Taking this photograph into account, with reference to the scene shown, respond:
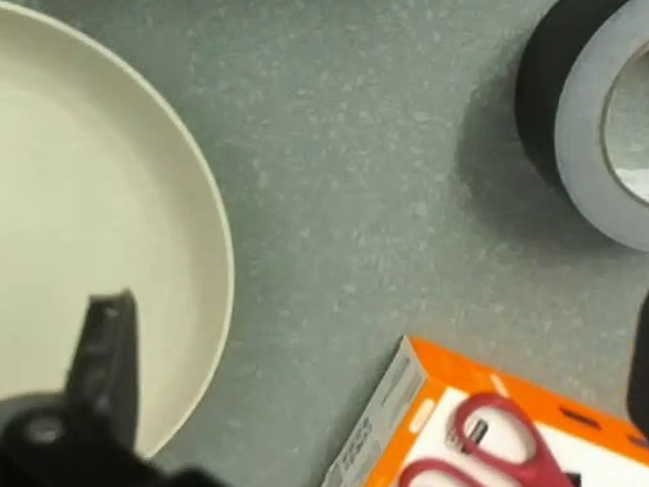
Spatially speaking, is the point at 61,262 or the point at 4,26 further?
the point at 61,262

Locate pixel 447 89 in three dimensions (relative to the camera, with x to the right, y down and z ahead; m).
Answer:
(0.054, -0.070, 0.433)

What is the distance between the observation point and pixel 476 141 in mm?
445

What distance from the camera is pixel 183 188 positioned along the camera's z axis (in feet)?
1.369

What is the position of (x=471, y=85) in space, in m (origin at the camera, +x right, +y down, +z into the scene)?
(0.065, -0.071, 0.434)

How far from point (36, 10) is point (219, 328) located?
0.163 m

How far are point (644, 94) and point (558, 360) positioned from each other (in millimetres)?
140

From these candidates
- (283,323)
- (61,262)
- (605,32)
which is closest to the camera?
(605,32)

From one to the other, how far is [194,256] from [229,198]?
32mm

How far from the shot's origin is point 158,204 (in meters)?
0.432

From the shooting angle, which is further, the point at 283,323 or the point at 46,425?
the point at 283,323

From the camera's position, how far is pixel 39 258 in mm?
437

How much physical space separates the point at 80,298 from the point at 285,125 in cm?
13.0

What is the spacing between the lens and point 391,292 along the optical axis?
47.2 cm

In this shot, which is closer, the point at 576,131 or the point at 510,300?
the point at 576,131

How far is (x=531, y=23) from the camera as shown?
0.426 metres

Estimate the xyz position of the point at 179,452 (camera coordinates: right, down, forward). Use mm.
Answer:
(-77, 111, 496)

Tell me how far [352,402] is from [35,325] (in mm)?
167

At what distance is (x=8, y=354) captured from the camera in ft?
1.489

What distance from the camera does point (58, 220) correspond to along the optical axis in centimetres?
43.1

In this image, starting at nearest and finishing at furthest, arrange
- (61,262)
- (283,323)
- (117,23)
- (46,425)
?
(46,425) < (117,23) < (61,262) < (283,323)

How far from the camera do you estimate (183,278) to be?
0.441 metres
